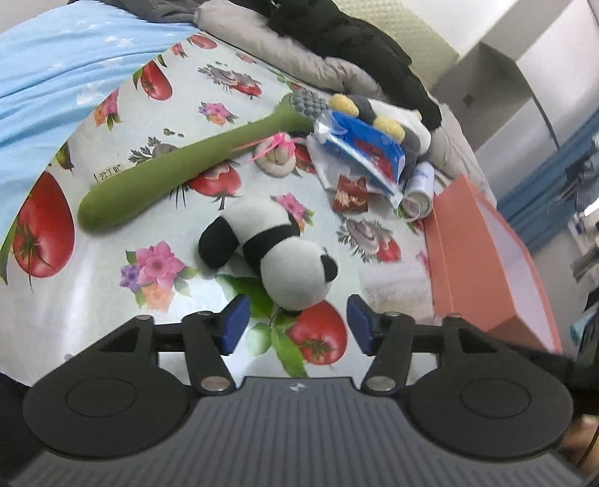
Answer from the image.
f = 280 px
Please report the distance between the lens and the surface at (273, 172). 0.338 metres.
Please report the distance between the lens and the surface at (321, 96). 0.617 metres.
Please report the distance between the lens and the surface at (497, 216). 0.506 metres.
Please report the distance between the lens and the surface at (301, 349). 0.224 metres.
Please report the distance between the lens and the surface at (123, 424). 0.038 metres.
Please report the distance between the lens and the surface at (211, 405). 0.050 metres.
